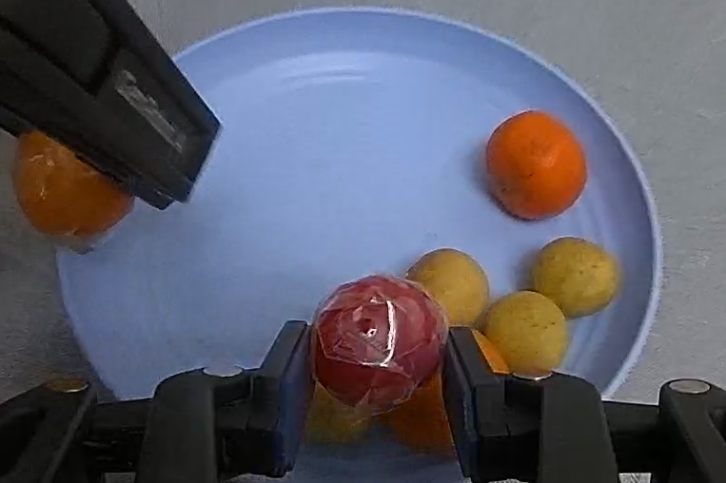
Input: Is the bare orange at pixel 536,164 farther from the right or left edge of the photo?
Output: left
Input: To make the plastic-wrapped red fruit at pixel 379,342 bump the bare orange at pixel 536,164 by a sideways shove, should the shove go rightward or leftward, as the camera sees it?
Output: rightward
